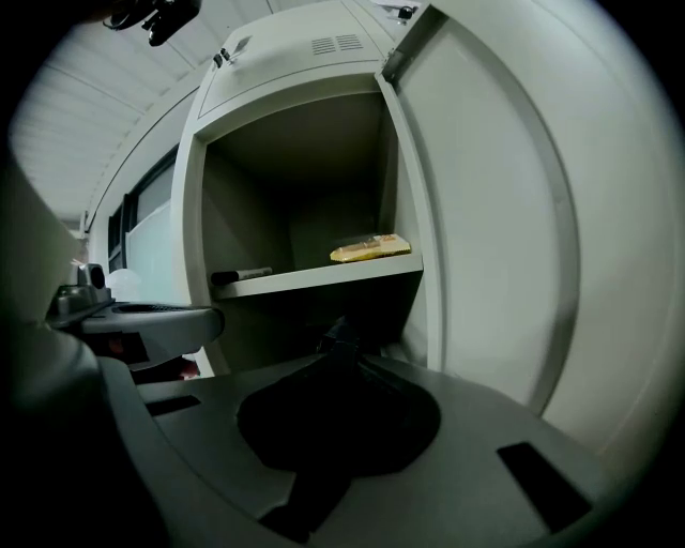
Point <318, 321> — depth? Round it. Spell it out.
Fifty-five centimetres.
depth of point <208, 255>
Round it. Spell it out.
Nineteen centimetres.
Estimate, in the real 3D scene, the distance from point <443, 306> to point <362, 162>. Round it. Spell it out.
Thirty-six centimetres.
